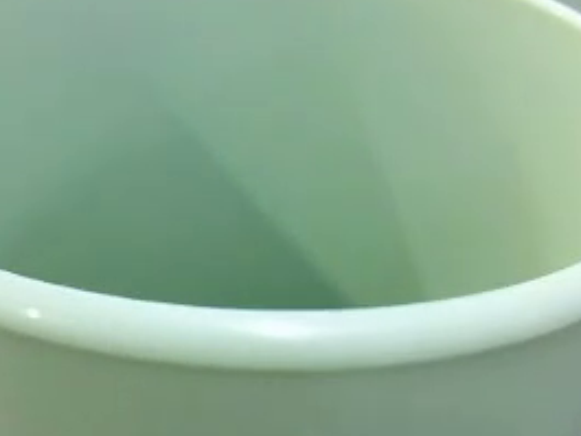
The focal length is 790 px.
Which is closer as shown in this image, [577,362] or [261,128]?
[577,362]

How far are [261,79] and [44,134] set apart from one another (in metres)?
0.03

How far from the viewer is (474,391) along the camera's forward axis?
5.4cm

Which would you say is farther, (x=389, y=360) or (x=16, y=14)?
(x=16, y=14)

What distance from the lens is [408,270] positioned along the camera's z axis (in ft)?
0.40

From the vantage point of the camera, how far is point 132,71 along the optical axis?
0.366 feet

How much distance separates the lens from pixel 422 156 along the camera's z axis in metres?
0.12

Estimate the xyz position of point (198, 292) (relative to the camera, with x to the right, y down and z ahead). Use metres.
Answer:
(-0.015, 0.012, 0.128)

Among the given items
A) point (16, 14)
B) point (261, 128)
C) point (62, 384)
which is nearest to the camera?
point (62, 384)

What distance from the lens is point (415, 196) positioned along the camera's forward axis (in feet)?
0.38

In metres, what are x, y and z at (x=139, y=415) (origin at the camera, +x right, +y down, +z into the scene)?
(-0.010, 0.013, 0.050)

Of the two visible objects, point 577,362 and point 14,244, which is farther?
point 14,244

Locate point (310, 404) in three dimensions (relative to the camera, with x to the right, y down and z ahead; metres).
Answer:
(0.001, 0.012, 0.051)

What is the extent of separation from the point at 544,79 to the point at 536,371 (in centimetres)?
5.3

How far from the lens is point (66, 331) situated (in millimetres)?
47

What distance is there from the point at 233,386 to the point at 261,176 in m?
0.08

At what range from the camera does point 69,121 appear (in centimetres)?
10.8

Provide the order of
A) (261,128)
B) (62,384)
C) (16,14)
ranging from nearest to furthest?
(62,384)
(16,14)
(261,128)

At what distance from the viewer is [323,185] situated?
12.3 centimetres

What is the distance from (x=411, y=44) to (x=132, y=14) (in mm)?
39

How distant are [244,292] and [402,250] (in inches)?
1.06

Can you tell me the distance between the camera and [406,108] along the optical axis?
0.11m

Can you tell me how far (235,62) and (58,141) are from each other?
29 mm
